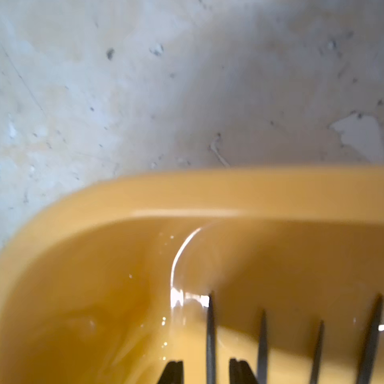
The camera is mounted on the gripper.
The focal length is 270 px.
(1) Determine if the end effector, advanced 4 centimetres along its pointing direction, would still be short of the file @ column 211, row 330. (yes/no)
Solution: No
